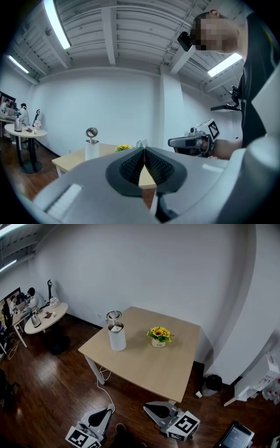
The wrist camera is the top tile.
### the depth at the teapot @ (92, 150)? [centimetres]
43.8 centimetres.

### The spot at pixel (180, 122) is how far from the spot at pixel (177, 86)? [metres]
0.824 metres.

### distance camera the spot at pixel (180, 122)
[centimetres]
119.5 centimetres.

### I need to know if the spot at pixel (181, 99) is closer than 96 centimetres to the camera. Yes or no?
No.

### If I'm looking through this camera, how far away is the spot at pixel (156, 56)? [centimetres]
133.5 centimetres.

